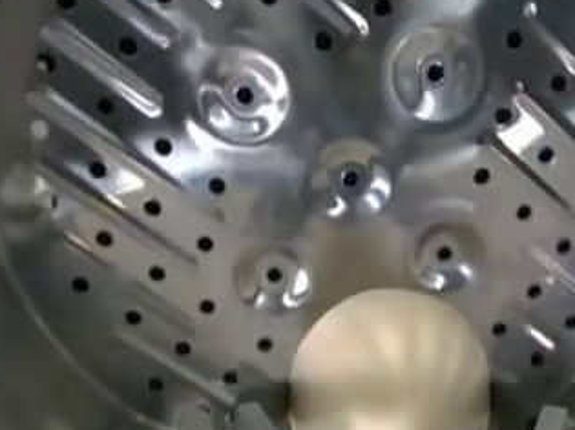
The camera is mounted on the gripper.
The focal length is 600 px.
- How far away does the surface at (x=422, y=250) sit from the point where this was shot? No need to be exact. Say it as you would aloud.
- Twenty-five centimetres.
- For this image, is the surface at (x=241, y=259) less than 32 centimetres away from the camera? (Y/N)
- Y.
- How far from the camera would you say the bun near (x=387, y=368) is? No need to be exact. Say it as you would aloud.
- Twenty-two centimetres.
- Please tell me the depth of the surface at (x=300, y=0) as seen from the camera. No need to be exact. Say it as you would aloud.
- Twenty-two centimetres.
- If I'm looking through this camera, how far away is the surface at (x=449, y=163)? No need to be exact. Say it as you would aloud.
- Twenty-four centimetres.
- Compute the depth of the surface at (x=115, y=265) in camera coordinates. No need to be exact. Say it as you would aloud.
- Twenty-six centimetres.
